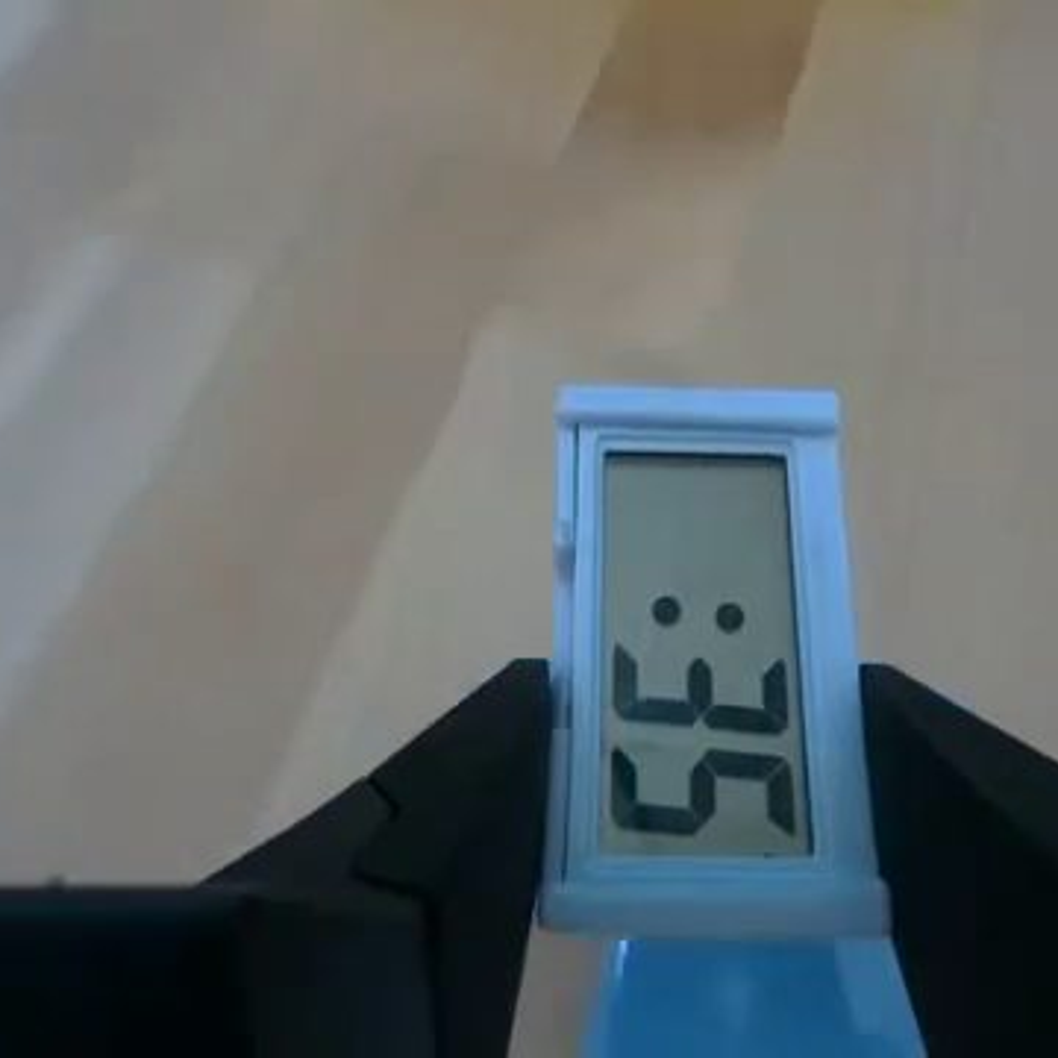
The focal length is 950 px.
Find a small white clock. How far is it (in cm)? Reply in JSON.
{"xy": [706, 794], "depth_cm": 9.9}
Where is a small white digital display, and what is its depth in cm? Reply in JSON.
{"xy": [700, 659], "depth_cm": 10.5}
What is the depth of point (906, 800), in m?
0.086
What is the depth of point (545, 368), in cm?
19.2
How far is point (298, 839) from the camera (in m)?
0.065
